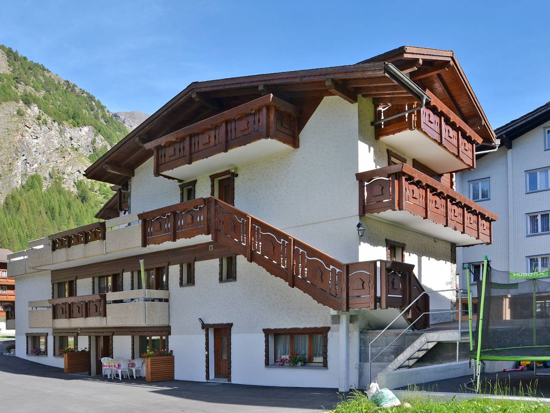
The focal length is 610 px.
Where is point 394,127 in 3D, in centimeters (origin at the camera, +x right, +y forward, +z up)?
(347, 1767, 228)

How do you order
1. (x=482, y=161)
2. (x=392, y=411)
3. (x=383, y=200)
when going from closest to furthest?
(x=392, y=411) → (x=383, y=200) → (x=482, y=161)

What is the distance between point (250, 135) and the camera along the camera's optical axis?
59.2ft

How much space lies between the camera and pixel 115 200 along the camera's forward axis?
29078 mm

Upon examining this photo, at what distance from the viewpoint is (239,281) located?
63.8ft

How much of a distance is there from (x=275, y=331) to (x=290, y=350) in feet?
2.37

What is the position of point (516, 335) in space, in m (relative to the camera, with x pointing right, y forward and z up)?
(4.95, 12.51, -2.65)

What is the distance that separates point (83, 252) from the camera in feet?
82.1

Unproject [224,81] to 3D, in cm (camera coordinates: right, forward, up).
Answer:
(-162, 1938, 397)

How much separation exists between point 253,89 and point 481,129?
30.7 ft

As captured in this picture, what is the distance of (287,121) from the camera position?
18.5 metres

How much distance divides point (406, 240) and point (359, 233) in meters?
3.19

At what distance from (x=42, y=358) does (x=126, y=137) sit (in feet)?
43.3

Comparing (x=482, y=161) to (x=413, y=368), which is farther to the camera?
(x=482, y=161)

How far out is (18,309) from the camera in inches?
1284

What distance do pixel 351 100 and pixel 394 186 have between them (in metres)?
2.91

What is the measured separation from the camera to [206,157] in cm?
1947

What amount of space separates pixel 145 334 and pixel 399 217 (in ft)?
35.3

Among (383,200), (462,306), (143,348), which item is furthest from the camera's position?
(462,306)

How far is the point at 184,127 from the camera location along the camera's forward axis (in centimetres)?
2008

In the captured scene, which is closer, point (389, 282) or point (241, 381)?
point (389, 282)

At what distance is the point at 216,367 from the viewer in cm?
2017

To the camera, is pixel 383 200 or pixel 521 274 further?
pixel 383 200
